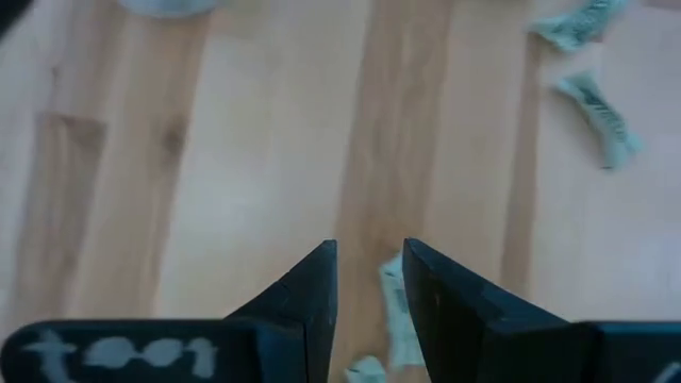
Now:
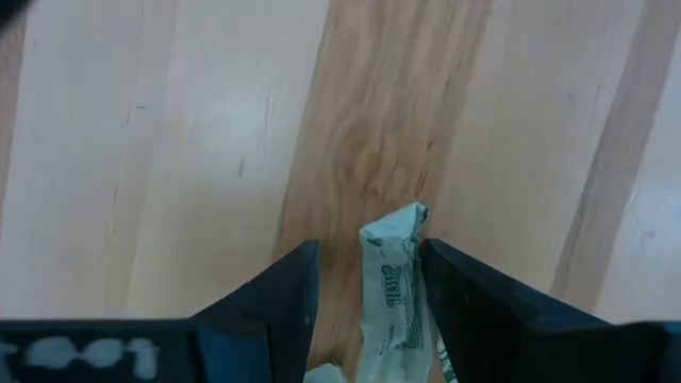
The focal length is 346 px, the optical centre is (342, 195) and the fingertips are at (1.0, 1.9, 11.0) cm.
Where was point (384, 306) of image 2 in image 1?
[401, 313]
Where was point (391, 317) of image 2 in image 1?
[405, 319]
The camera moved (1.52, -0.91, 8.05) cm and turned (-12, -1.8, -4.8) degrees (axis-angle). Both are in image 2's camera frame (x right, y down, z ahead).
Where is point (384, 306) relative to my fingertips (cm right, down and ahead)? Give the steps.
In image 1: (401, 313)
Lens distortion: small
With the camera's turn undone = (401, 313) rotated by (12, 1.8, 4.8) degrees = (402, 242)
Parallax in y = 242 - 306 = -64 px
Pixels from centre = 242 - 195 = 47 px
Depth = (focal length × move down - pixels from centre × move ahead) / parallax = (346 × (-0.91) - 47 × 8.05) / (-64) = (-314.86 - 378.35) / (-64) = -693.21 / (-64) = 10.8 cm
Right of the camera = (x - centre x) × depth / focal length = (384 - 342) × 10.8 / 346 = 1.3 cm
Down from the camera = (y - centre y) × depth / focal length = (306 - 195) × 10.8 / 346 = 3.5 cm
From the fingertips = (right, down, depth) - fingertips = (1.3, 3.5, 10.8) - (1.0, 1.9, 11.0) = (0.3, 1.6, -0.2) cm
If I closed now, would that point be between the fingertips? maybe
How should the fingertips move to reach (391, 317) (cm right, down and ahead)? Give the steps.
In image 1: (405, 319)
Lens distortion: small
With the camera's turn undone = (405, 319) rotated by (12, 1.8, 4.8) degrees = (406, 247)
Parallax in y = 247 - 317 = -70 px
Pixels from centre = 247 - 195 = 52 px
Depth = (focal length × move down - pixels from centre × move ahead) / parallax = (346 × (-0.91) - 52 × 8.05) / (-70) = (-314.86 - 418.6) / (-70) = -733.46 / (-70) = 10.5 cm
Right of the camera = (x - centre x) × depth / focal length = (391 - 342) × 10.5 / 346 = 1.5 cm
Down from the camera = (y - centre y) × depth / focal length = (317 - 195) × 10.5 / 346 = 3.7 cm
From the fingertips = (right, down, depth) - fingertips = (1.5, 3.7, 10.5) - (1.0, 1.9, 11.0) = (0.5, 1.8, -0.5) cm
If I closed now, would that point be between the fingertips? maybe
